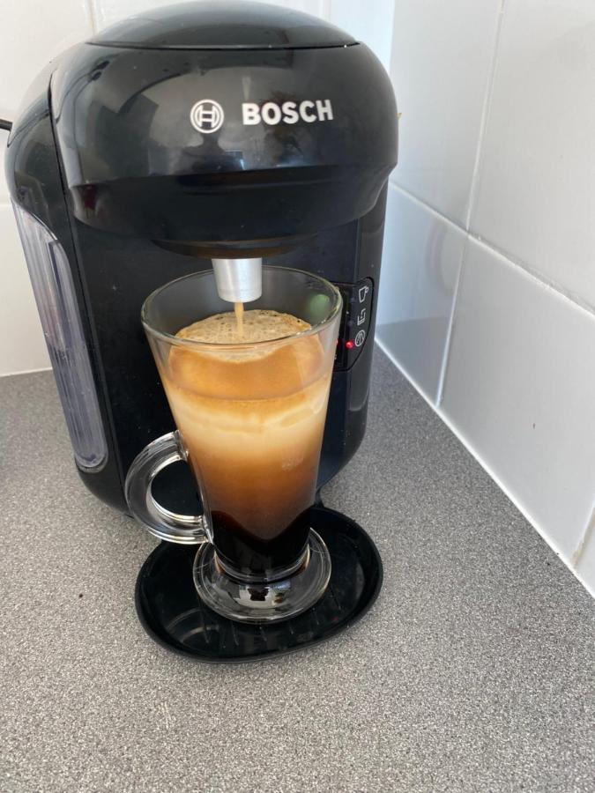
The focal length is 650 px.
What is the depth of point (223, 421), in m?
0.40
